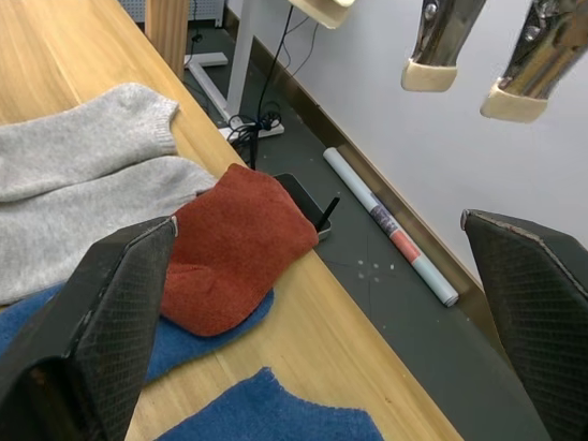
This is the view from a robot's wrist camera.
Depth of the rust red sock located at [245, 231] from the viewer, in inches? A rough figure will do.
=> about 12 inches
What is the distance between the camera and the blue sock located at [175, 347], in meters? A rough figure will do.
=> about 0.25 meters
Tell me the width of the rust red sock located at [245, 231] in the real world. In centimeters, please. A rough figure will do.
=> about 9 centimeters
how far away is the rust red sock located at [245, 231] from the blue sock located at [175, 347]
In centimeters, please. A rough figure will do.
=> about 10 centimeters
